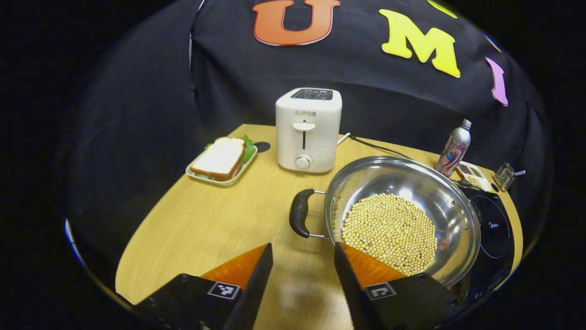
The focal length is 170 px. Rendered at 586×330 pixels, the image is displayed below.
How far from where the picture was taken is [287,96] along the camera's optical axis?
0.314 metres

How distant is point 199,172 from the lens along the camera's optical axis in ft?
0.988

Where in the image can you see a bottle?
(453, 148)

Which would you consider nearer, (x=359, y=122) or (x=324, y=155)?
(x=324, y=155)

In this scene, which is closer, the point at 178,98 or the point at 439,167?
the point at 439,167

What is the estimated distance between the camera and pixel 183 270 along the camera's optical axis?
0.158 metres

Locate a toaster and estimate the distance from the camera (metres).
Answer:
[308,130], 0.270 metres

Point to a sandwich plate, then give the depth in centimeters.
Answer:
[222, 161], 31.5 centimeters

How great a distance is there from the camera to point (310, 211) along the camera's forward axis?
10.22 inches

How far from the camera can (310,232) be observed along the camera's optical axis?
22.5 cm

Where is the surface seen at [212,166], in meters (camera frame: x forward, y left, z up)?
(0.302, 0.156, -0.002)

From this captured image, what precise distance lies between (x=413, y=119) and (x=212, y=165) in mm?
646

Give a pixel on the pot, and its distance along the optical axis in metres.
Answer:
(401, 218), 0.224 metres

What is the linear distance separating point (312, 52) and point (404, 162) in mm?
474

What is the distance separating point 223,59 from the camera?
0.472 metres

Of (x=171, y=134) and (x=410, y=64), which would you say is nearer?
(x=410, y=64)

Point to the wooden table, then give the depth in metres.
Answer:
[209,230], 0.223 metres

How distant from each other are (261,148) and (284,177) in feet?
0.444

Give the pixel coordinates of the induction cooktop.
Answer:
(491, 230)

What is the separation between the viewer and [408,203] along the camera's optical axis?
0.809ft

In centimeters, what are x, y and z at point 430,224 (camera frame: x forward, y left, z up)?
(20.4, -23.9, -11.5)

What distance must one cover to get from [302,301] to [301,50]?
0.680 m

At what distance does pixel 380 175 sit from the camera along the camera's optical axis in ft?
0.861
